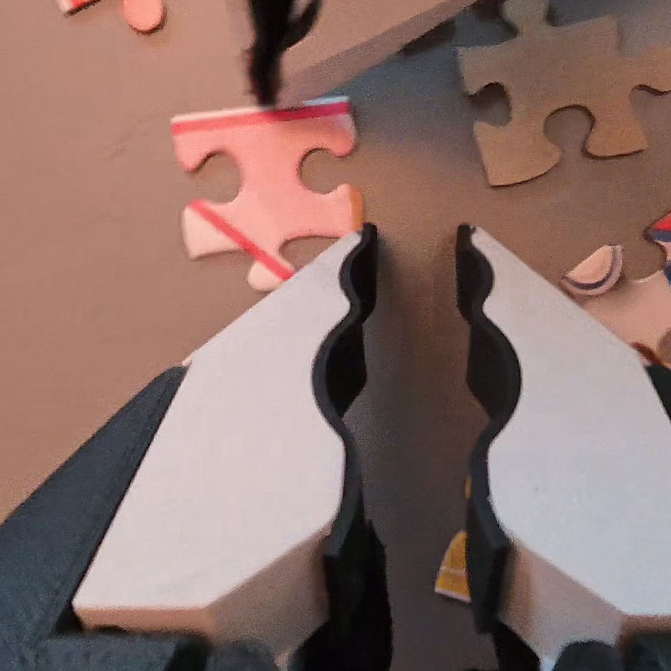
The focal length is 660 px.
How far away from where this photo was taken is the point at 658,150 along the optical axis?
145 mm

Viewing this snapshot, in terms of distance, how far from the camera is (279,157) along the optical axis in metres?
0.155

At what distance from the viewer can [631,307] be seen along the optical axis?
148 millimetres

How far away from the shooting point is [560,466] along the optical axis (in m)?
0.076
